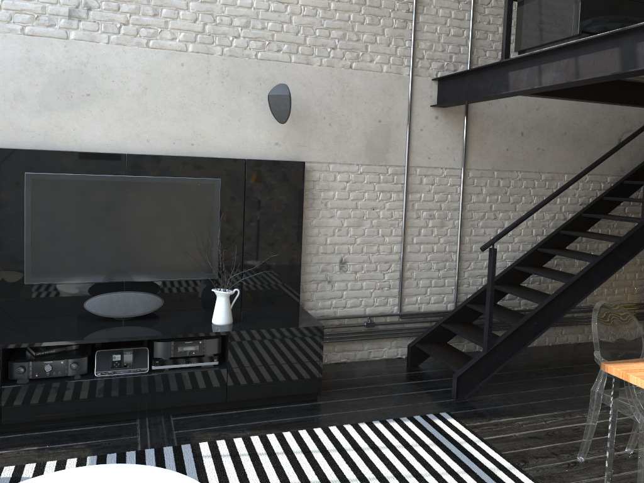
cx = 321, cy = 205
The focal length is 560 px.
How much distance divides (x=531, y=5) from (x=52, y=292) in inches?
153

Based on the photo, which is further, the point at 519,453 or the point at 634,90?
the point at 634,90

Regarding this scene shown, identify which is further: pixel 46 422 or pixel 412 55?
pixel 412 55

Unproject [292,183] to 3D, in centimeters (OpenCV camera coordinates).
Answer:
(-24, -18, 446)

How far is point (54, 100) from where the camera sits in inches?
155

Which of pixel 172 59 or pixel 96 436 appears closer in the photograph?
pixel 96 436

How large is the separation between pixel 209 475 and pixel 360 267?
2.24 metres

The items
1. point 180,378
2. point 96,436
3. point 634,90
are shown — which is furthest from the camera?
point 634,90

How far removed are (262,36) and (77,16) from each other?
4.38ft

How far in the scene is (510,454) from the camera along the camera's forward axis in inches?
132

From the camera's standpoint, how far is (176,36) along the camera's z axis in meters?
4.17

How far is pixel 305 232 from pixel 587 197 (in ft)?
9.73

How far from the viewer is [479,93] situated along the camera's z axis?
4.34 metres

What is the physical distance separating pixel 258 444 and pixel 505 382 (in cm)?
223

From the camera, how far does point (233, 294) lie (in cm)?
437

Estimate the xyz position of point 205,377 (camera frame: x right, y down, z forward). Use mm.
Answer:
(-778, 1151, 3730)

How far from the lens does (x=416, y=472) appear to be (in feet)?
10.2

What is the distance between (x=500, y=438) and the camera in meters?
3.57

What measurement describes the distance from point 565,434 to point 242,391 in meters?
2.16

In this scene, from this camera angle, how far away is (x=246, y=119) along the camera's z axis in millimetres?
4385

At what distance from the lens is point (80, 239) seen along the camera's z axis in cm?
391

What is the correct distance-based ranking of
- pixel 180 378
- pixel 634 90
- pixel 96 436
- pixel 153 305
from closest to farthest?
pixel 96 436
pixel 180 378
pixel 153 305
pixel 634 90

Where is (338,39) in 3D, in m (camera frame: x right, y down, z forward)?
(0.13, -1.37, 4.60)
